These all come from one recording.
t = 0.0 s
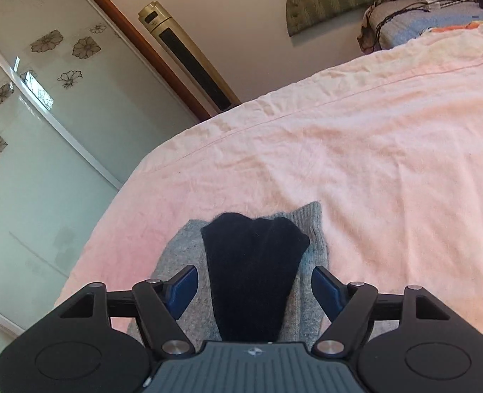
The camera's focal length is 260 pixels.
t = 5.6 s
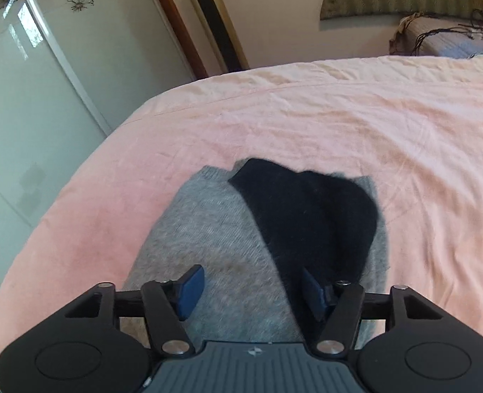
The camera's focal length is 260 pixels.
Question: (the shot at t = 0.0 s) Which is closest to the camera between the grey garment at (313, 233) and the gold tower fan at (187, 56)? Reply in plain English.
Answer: The grey garment is closer.

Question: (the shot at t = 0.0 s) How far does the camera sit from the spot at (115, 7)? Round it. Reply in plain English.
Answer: Close to 113 cm.

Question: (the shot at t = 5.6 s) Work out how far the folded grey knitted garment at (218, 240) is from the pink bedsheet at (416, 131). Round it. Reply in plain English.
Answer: Somewhere around 25 cm.

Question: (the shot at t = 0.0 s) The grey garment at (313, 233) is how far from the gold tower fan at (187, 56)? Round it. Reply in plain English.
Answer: It's about 116 cm.

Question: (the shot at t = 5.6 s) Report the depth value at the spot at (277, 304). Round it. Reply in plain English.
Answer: That's 14 cm.

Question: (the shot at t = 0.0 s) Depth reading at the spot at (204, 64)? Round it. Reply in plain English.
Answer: 115 cm.

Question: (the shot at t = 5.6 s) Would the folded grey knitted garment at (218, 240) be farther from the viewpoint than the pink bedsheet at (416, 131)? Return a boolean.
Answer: false

